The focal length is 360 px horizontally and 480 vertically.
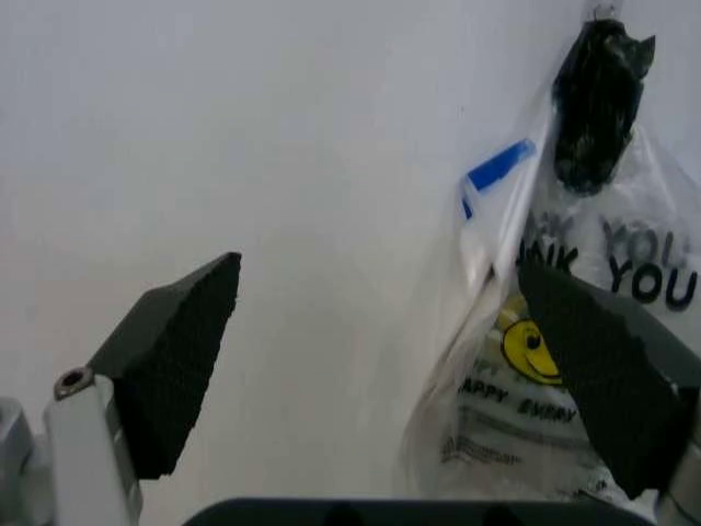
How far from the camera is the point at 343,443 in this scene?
0.471m

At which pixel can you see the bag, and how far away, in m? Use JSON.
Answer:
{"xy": [524, 353], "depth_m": 0.418}

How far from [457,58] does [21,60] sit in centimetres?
44.1

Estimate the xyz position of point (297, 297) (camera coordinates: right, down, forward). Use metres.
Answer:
(-0.060, 0.031, 0.423)

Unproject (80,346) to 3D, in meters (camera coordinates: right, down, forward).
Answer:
(-0.324, 0.076, 0.427)

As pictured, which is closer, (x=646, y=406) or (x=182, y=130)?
(x=646, y=406)

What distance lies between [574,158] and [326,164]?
26.3cm

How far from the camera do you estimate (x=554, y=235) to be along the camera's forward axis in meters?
0.393

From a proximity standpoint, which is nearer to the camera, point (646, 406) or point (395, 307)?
point (646, 406)

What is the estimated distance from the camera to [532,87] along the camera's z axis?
0.379 meters

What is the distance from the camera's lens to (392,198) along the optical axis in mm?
401

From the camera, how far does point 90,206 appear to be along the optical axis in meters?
0.389

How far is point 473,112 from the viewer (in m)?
0.383

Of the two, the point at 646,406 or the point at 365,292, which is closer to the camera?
the point at 646,406

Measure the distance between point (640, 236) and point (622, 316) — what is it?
378 mm

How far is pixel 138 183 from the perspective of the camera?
38.6cm

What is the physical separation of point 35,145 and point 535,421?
607mm

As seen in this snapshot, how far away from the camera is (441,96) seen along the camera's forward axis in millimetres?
378
